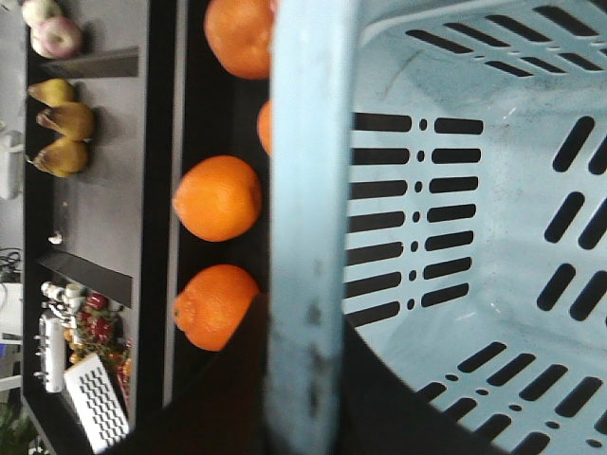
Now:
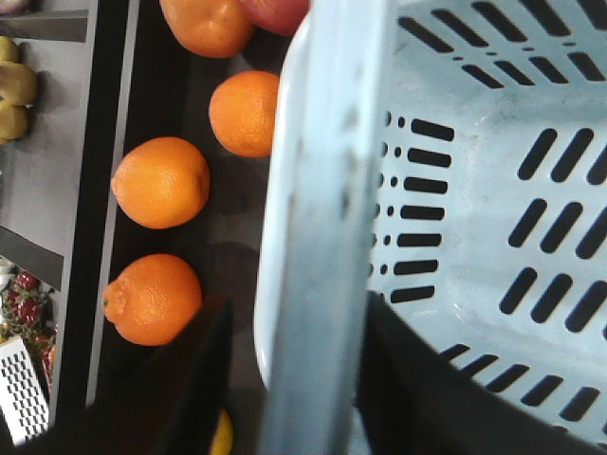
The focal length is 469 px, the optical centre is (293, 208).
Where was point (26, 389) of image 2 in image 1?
[104, 403]
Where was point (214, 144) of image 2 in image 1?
[264, 157]
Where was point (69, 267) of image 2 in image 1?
[139, 284]
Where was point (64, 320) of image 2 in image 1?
[138, 333]
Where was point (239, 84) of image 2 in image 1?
hidden
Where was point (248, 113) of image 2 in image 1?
hidden
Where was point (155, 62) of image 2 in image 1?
[203, 89]
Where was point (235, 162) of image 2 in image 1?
hidden
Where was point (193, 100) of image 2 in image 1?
[239, 121]
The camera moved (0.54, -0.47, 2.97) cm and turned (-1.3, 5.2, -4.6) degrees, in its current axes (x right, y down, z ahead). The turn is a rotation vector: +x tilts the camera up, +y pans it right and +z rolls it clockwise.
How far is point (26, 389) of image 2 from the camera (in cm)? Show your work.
Match in image 1: (104, 403)
Lens distortion: small
Corrected for the turn = (104, 403) rotated by (1.3, -5.2, 4.6) degrees = (39, 381)
Disparity in x = 39 - 26 = 13 px
Pixels from centre = 39 - 293 = -254 px
Depth = (focal length * move right - pixels from centre * move ahead) / disparity = (469 * 0.54 - (-254) * 2.97) / 13 = (253.26 - (-754.38)) / 13 = 1007.64 / 13 = 77.5 cm
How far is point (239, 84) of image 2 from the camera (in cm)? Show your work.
Match in image 1: hidden, so can't triangulate
Estimated depth: about 37.7 cm
